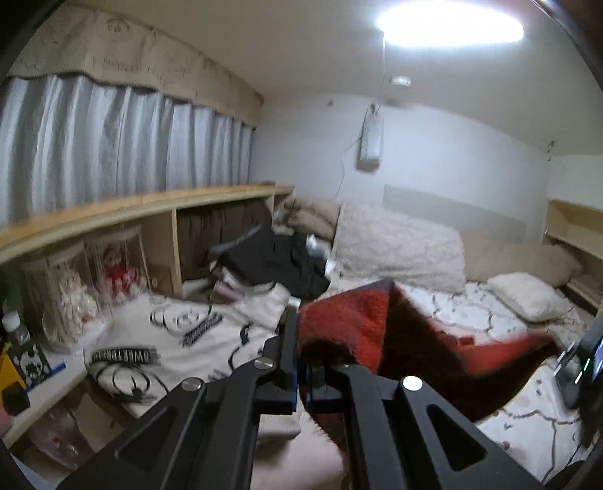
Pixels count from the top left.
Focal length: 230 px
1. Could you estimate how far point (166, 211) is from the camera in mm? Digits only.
492
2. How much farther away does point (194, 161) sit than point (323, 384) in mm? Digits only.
849
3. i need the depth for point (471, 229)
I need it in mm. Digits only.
1197
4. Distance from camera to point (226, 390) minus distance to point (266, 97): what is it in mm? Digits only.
-1235
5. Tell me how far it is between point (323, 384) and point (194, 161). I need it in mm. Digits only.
1097
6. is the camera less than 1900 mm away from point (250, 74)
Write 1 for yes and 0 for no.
1
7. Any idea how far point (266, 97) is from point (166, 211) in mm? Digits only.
1279
